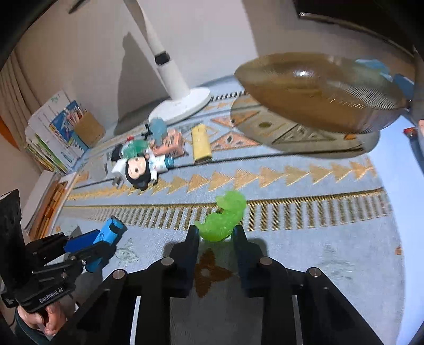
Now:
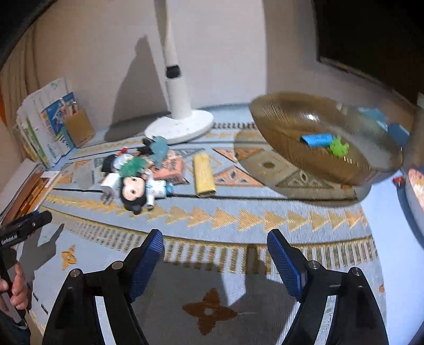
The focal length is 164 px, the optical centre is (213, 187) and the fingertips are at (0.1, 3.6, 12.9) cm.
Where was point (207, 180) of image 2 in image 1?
[204, 148]
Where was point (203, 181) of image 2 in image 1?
[199, 149]
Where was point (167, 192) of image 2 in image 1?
[168, 165]
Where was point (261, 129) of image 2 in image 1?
[251, 92]
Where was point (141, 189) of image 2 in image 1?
[142, 167]
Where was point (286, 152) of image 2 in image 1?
[280, 109]
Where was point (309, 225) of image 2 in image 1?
[308, 178]
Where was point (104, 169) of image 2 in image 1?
[114, 159]
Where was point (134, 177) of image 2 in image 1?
[136, 157]
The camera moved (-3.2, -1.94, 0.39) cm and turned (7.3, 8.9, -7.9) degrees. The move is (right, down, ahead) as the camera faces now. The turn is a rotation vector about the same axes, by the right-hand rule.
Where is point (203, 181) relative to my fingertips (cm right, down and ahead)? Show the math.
In image 1: (199, 149)
Lens distortion: small
Corrected for the turn = (199, 149) rotated by (-7.3, -8.9, 7.9) degrees = (177, 167)
Shift in x = 177 − 203 = -26 px
Pixels from centre = 177 − 213 = -36 px
Depth = (focal length × move right − pixels from centre × move ahead) ÷ shift = (164 × (-3.2) − (-36) × 0.39) ÷ (-26) = (-524.8 − (-14.04)) ÷ (-26) = -510.76 ÷ (-26) = 19.6 cm
Right of the camera = (x − centre x) × depth ÷ focal length = (203 − 213) × 19.6 ÷ 164 = -1.2 cm
Down from the camera = (y − centre y) × depth ÷ focal length = (181 − 187) × 19.6 ÷ 164 = -0.7 cm
Offset = (right, down, depth) − fingertips = (-1.2, -0.7, 19.6) − (0.1, 3.6, 12.9) = (-1.3, -4.3, 6.7) cm
Between the fingers? no
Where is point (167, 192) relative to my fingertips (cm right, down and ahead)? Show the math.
In image 1: (168, 165)
Lens distortion: small
Corrected for the turn = (168, 165) rotated by (-7.3, -8.9, 7.9) degrees = (142, 177)
Shift in x = 142 − 167 = -25 px
Pixels from centre = 142 − 213 = -71 px
Depth = (focal length × move right − pixels from centre × move ahead) ÷ shift = (164 × (-3.2) − (-71) × 0.39) ÷ (-25) = (-524.8 − (-27.69)) ÷ (-25) = -497.11 ÷ (-25) = 19.9 cm
Right of the camera = (x − centre x) × depth ÷ focal length = (167 − 213) × 19.9 ÷ 164 = -5.6 cm
Down from the camera = (y − centre y) × depth ÷ focal length = (192 − 187) × 19.9 ÷ 164 = 0.6 cm
Offset = (right, down, depth) − fingertips = (-5.6, 0.6, 19.9) − (0.1, 3.6, 12.9) = (-5.7, -3.0, 7.0) cm
Between the fingers? no
